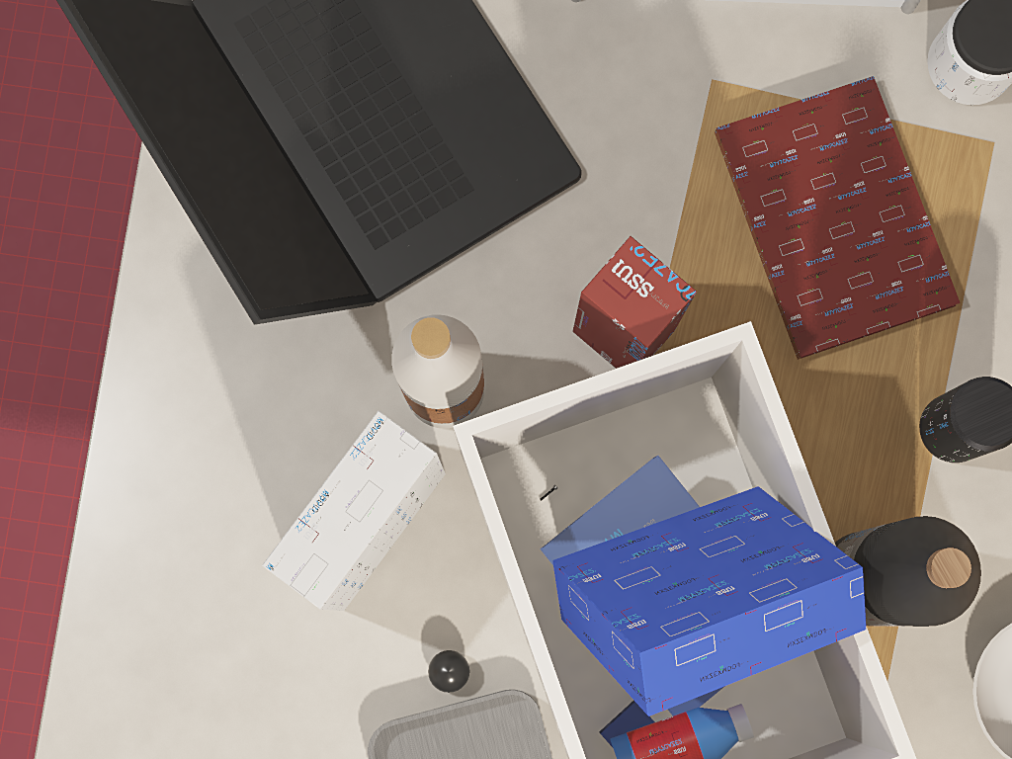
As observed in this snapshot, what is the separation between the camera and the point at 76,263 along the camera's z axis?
2.553m

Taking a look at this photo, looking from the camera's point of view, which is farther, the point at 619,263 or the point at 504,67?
the point at 504,67

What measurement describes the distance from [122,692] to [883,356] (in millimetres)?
781

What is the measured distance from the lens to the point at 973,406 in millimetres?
1504

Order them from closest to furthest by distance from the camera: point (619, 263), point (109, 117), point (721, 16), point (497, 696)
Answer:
1. point (619, 263)
2. point (497, 696)
3. point (721, 16)
4. point (109, 117)

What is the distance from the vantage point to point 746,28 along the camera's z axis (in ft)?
5.511

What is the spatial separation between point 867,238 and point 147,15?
704 millimetres

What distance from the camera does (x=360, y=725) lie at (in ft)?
5.205

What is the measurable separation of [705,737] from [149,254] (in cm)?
69.3

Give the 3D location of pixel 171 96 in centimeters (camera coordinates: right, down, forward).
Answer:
(-29.8, -25.2, 152.8)

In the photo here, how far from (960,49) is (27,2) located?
1565 mm

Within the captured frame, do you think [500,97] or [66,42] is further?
[66,42]

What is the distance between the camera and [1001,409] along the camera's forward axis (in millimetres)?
1503

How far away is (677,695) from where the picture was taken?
1306 mm

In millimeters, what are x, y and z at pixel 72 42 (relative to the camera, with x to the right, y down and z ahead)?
(-656, -510, 2600)

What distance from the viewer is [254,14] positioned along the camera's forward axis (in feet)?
5.475

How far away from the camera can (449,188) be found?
164.4 cm
